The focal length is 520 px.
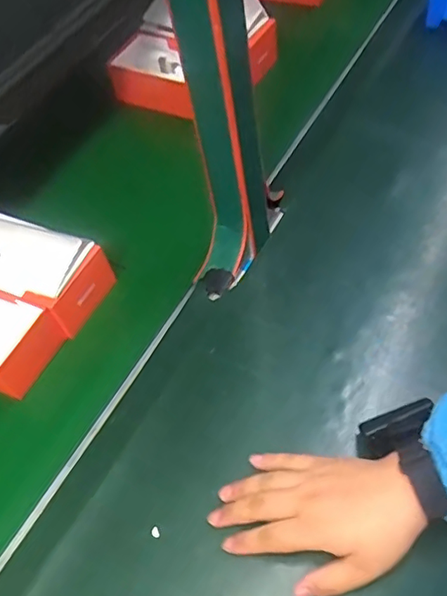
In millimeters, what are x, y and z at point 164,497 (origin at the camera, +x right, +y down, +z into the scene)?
(-56, 188, 466)

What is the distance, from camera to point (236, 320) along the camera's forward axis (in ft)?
1.922

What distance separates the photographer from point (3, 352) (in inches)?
21.27

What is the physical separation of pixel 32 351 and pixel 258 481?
11.02 inches

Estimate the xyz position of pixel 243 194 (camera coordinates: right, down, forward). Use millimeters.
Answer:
(24, -101, 571)

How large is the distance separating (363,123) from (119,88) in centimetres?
36.6

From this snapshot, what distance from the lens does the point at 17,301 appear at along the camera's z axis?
585 millimetres

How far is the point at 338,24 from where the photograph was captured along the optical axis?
122.1 cm

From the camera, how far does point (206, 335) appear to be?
0.578 m

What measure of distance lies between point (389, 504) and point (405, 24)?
2.761 feet

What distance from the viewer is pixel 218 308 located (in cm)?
59.8

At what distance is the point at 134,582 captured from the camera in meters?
0.427

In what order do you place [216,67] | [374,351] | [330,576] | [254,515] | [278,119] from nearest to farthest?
[330,576]
[254,515]
[216,67]
[374,351]
[278,119]

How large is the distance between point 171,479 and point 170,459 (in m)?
0.020

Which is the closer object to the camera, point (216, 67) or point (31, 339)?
point (216, 67)

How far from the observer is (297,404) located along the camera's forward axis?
50.4 cm

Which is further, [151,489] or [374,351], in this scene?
[374,351]

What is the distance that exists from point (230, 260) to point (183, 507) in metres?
0.286

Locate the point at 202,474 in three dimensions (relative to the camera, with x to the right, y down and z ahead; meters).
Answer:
(-0.021, 0.169, 0.474)

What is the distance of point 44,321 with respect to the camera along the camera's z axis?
573mm

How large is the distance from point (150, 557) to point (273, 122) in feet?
4.097

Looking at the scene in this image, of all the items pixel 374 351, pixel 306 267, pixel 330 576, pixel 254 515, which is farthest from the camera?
pixel 306 267

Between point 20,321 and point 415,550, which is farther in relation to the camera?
point 20,321
